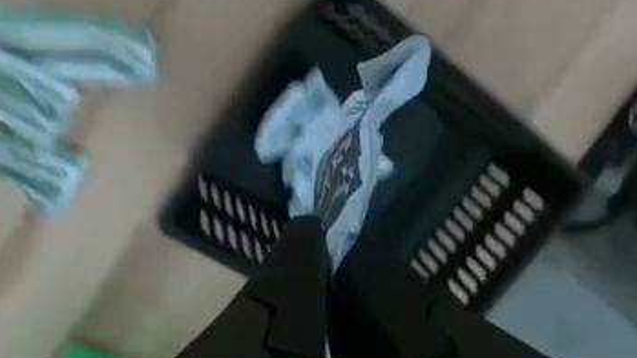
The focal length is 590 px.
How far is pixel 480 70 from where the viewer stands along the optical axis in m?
0.295

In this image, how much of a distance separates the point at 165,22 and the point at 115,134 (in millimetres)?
52

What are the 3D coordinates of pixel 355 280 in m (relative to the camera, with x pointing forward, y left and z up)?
(0.082, -0.005, -0.013)

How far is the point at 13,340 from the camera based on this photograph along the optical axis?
26.9 centimetres

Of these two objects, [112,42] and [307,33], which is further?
[307,33]

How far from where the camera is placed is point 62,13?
8.68 inches

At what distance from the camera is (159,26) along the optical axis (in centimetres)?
23.5

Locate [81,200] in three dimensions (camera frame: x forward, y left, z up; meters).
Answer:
(0.253, 0.105, -0.009)

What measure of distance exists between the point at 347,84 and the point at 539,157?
88 mm

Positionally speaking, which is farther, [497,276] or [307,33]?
[497,276]

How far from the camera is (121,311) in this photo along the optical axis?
0.922ft

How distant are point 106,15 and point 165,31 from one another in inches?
0.95

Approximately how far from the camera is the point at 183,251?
0.281m

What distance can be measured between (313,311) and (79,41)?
189mm

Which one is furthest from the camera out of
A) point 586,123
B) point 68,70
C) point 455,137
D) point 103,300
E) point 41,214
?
point 586,123

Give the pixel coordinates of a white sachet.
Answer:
(342, 147)

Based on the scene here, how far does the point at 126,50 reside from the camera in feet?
0.750

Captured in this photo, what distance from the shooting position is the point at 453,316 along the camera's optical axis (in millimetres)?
71
